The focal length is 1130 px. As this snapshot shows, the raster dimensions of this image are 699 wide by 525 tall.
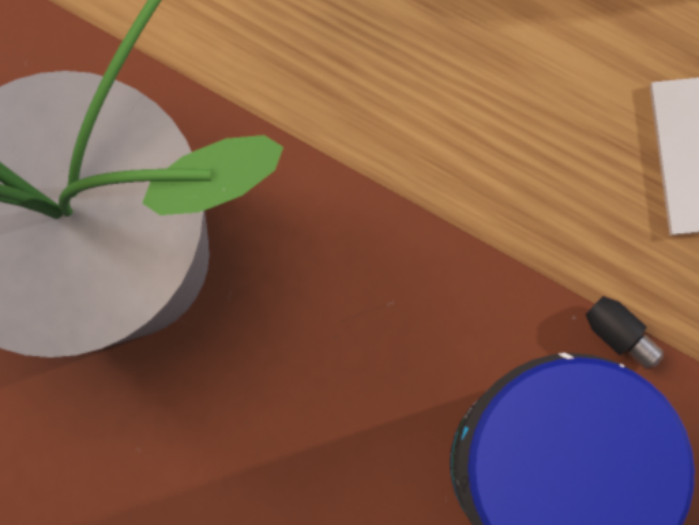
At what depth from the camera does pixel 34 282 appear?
0.425 meters

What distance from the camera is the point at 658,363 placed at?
1.647 feet

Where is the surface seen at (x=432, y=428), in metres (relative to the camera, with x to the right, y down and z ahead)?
(0.037, 0.074, 0.504)

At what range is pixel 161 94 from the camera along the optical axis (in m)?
0.538

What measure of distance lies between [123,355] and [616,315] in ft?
0.729

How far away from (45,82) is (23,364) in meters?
0.146

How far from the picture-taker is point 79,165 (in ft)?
1.362

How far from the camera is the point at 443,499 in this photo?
49.9 centimetres

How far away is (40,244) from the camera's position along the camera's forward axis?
0.427 m

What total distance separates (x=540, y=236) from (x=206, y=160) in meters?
0.204

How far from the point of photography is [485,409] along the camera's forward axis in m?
0.356

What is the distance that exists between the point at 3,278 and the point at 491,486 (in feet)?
0.656

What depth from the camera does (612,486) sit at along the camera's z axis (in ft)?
1.134

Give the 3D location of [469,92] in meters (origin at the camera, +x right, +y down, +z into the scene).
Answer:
(0.056, -0.080, 0.528)

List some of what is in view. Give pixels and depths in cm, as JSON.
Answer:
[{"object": "jar", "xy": [574, 471], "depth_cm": 34.7}, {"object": "plug", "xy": [623, 332], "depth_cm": 48.8}]
